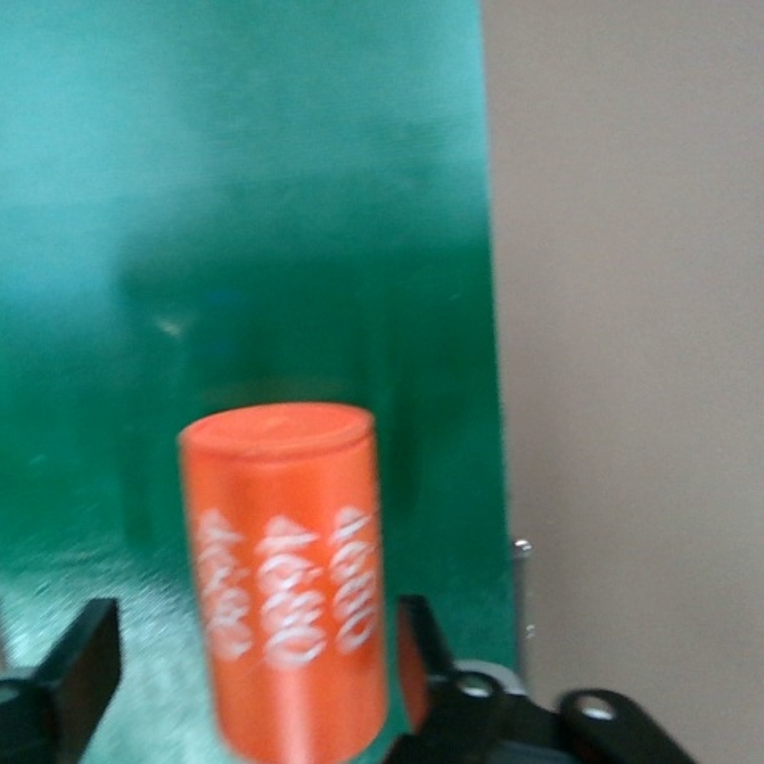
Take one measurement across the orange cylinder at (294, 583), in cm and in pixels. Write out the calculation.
Actual size: about 4.2 cm
Edges: (198, 589), (381, 579)
Apparent size = sqrt((381 - 198)^2 + (589 - 579)^2) = 183 px
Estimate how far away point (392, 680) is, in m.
0.185
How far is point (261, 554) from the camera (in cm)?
12.9
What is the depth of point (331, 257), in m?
0.162
